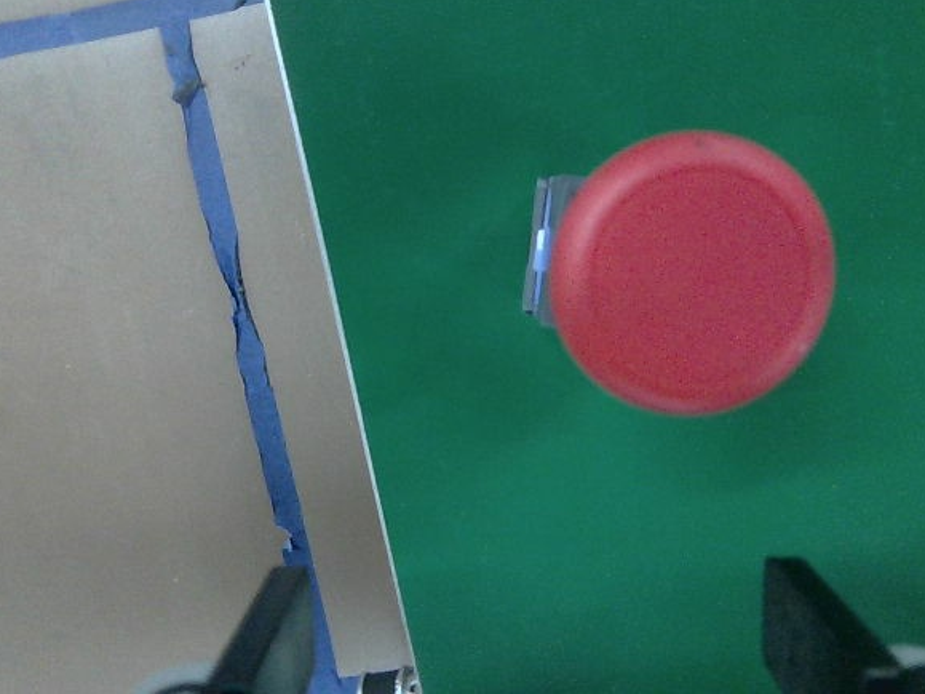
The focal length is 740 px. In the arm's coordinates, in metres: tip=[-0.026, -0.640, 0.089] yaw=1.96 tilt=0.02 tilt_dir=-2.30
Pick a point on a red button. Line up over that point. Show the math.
Red button: pixel (692, 263)
Spot straight below the gripper: (527, 540)
Gap right in the picture ≈ 0.027 m
Gap up in the picture ≈ 0.068 m
Picture right, in the arm's axes = (cos(yaw), sin(yaw)) = (cos(1.96), sin(1.96)) = (-0.379, 0.925)
Picture up, in the arm's axes = (-sin(yaw), cos(yaw)) = (-0.925, -0.379)
Move = gap right × picture right + gap up × picture up = 0.027 × (-0.379, 0.925) + 0.068 × (-0.925, -0.379) = (-0.073, -0.001) m
Target = tip + move = (-0.026, -0.640) + (-0.073, -0.001) = (-0.099, -0.641) m
Length of the move = √((-0.073)² + (-0.001)²) = 0.073 m
Lined up already (within 0.02 m)? 0.073 ≥ 0.02, so no
